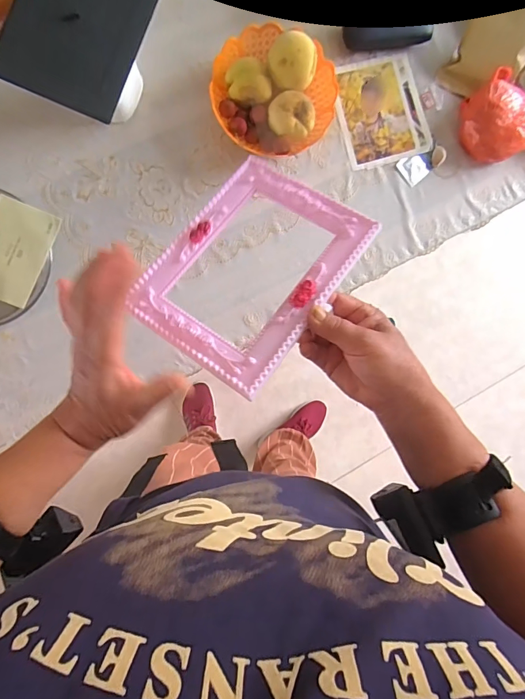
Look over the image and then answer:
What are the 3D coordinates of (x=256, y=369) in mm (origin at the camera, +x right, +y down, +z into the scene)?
(-5, 17, 350)

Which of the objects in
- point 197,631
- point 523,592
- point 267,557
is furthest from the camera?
point 523,592

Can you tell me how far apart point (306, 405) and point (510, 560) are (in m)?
0.930

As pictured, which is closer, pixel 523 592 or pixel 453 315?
pixel 523 592

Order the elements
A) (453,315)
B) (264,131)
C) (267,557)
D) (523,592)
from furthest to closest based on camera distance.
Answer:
1. (453,315)
2. (264,131)
3. (523,592)
4. (267,557)

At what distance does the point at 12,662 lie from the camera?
154 millimetres

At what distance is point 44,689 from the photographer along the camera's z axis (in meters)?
0.147

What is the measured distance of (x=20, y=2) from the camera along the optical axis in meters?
0.506

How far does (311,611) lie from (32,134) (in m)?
0.791

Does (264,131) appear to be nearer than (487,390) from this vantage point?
Yes

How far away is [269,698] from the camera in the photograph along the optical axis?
15.2 cm

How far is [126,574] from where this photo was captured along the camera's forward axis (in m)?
0.188

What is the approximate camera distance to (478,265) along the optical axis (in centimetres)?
138.6

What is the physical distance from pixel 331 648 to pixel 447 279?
139.4 cm

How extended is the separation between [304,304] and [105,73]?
411 mm

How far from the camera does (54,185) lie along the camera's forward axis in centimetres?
68.3

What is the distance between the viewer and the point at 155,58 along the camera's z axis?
687 mm

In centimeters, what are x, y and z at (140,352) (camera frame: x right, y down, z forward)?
(-19.8, 0.4, 67.3)

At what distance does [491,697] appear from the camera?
0.156m

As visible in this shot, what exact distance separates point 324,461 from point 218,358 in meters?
1.000

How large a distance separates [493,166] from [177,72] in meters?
0.595

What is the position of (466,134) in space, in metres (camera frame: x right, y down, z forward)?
(0.365, -0.384, 0.737)

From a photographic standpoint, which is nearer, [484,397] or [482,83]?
[482,83]
